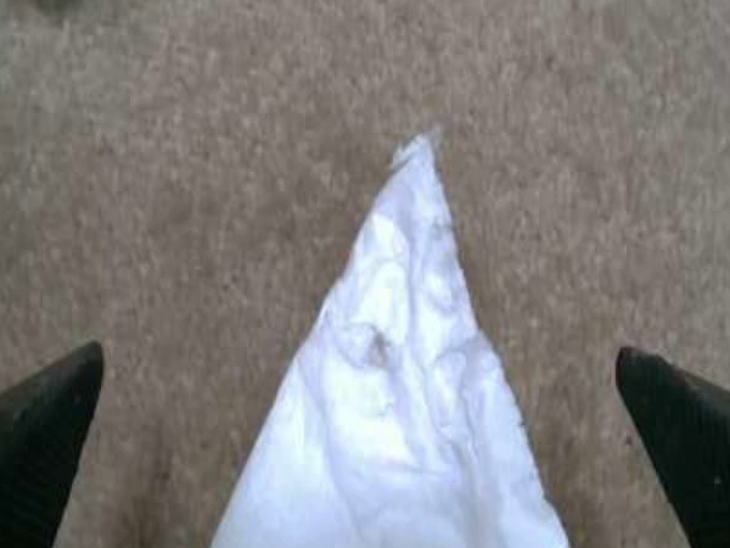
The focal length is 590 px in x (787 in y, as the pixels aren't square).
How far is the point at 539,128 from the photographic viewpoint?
17.7cm

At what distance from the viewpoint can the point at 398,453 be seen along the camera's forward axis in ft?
0.410

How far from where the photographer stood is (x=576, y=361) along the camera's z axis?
0.165 meters

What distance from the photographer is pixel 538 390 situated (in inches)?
6.38

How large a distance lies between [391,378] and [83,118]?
0.329 feet

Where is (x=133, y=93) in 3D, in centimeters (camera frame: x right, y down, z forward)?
(-6.4, -3.8, 16.1)

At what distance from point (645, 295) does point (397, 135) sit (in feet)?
0.251

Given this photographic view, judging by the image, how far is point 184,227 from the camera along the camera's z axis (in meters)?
0.156

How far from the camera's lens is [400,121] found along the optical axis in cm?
17.1

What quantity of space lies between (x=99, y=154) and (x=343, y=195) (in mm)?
67

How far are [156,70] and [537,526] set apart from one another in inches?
5.15

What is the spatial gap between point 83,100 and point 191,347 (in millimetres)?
60

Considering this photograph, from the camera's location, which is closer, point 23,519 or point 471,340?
point 23,519

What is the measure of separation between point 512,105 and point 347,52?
4.9cm

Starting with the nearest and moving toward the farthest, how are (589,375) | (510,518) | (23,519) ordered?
(23,519) → (510,518) → (589,375)

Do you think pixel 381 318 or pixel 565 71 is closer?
pixel 381 318

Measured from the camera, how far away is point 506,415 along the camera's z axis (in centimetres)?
12.7

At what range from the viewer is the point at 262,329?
0.505 feet

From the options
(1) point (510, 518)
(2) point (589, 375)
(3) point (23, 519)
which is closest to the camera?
(3) point (23, 519)

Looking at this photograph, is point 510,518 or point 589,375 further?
point 589,375

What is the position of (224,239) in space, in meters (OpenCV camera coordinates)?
(-0.038, -0.007, 0.157)

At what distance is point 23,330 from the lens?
144 millimetres

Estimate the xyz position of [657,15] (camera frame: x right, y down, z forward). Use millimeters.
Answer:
(86, -57, 191)
